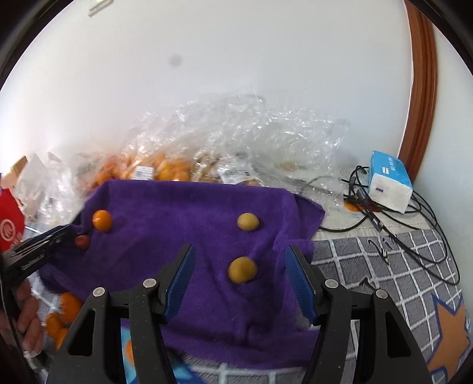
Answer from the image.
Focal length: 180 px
Q1. Measure how far the yellow-brown round fruit at pixel [242, 271] and the towel at pixel [244, 325] are from each other. Report lengths in centimetres. Just the number.
A1. 5.4

Q2. Not the length, the width: how wide is the yellow-brown round fruit at pixel [242, 271]? Report lengths in centimetres. Just the number.
A2. 3.0

Q3. depth from camera for the blue-and-white box
Report lengths in centimetres. Just the number.
A3. 23.7

